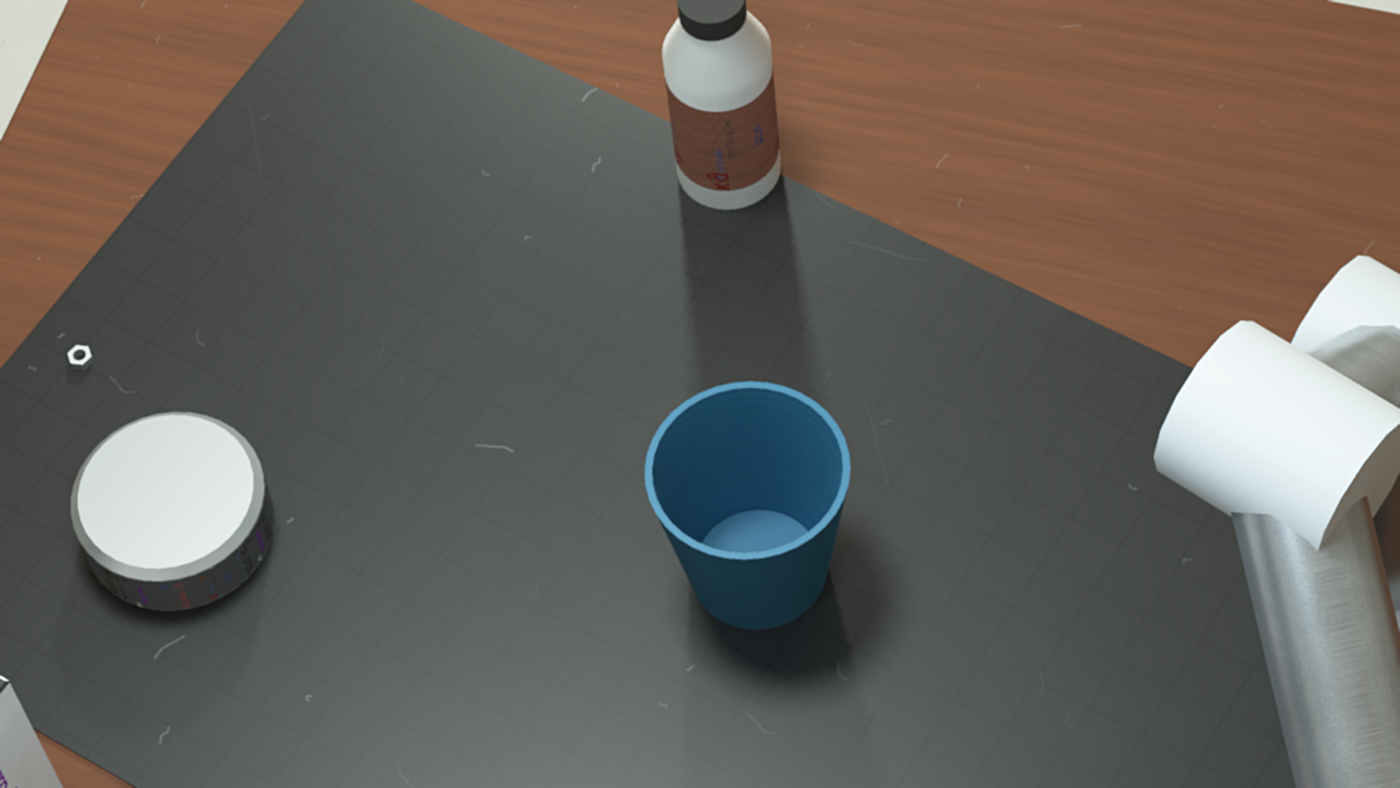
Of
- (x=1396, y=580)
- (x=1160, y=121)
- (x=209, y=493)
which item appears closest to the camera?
(x=1396, y=580)

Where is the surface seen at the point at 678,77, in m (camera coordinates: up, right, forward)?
(0.140, -0.010, 1.584)

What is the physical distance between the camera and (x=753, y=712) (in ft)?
4.987

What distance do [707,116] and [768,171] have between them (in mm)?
62

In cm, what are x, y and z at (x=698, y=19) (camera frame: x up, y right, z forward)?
(16.3, -0.1, 155.4)

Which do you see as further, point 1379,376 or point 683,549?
point 683,549

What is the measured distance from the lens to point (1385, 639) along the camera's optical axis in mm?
1257

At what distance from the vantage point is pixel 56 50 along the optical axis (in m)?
1.734

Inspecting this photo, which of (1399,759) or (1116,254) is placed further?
(1116,254)

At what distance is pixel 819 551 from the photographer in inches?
58.62

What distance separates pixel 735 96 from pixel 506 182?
0.142 metres

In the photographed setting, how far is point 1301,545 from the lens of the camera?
49.43 inches

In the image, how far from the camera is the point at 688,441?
1515mm

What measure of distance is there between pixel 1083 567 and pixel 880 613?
9.0 centimetres

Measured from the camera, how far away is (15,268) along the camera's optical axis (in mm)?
1669

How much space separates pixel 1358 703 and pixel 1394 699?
1.4 centimetres

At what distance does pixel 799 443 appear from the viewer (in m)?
1.522
